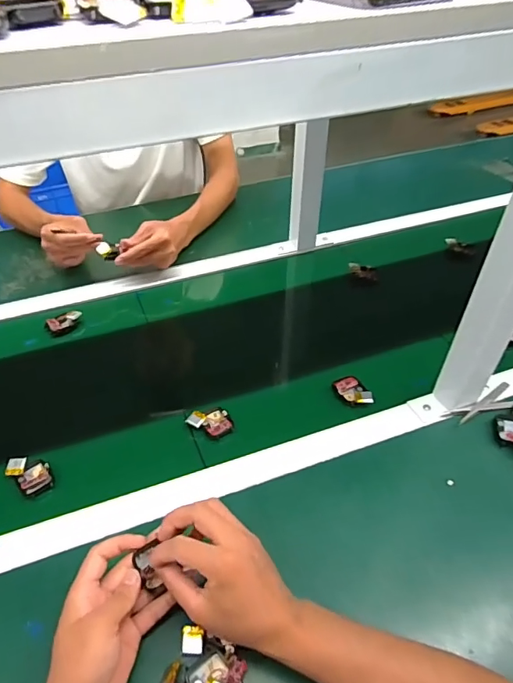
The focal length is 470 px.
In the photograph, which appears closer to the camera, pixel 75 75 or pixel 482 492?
pixel 75 75

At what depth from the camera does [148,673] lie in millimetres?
372

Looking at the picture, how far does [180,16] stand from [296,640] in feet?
1.44

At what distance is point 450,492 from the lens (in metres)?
0.51

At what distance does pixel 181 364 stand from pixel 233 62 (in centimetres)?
95.9

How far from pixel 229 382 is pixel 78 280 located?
523 mm

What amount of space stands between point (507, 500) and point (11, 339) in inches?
27.41

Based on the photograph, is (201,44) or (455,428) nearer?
(201,44)

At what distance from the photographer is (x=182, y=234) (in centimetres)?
83.7

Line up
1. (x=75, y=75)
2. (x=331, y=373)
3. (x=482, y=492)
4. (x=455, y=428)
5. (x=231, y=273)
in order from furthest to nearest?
1. (x=231, y=273)
2. (x=331, y=373)
3. (x=455, y=428)
4. (x=482, y=492)
5. (x=75, y=75)

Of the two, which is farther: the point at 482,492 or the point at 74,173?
the point at 74,173

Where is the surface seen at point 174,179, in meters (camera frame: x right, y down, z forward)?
(-0.182, -0.354, 1.048)

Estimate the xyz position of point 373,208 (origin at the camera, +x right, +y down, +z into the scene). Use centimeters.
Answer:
(25.9, -29.4, 107.8)

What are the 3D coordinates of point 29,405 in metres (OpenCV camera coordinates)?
(-0.608, 0.173, 1.208)

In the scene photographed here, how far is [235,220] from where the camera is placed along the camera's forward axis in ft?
3.19

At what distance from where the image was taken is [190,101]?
29.8 centimetres

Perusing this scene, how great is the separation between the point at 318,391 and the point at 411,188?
0.59 meters

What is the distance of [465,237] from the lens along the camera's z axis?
856mm

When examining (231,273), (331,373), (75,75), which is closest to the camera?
(75,75)

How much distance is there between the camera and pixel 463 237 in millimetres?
859

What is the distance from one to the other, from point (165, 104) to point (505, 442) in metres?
0.51

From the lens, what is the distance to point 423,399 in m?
0.61

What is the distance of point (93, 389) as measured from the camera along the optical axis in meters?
1.25
